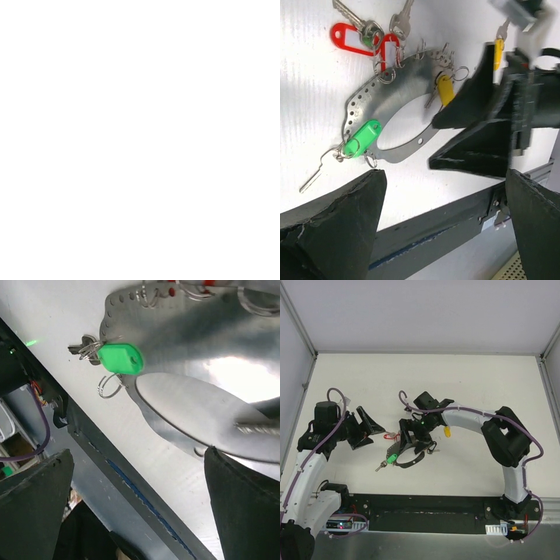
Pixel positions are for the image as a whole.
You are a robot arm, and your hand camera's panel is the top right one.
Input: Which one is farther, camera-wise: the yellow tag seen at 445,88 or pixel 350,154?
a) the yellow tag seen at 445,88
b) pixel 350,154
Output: a) the yellow tag seen at 445,88
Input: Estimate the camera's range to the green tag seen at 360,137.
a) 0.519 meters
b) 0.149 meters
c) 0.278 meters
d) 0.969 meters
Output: c) 0.278 meters
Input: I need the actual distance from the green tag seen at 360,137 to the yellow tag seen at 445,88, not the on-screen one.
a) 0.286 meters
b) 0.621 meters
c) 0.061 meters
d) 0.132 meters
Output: d) 0.132 meters
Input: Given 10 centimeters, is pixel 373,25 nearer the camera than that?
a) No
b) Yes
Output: a) No
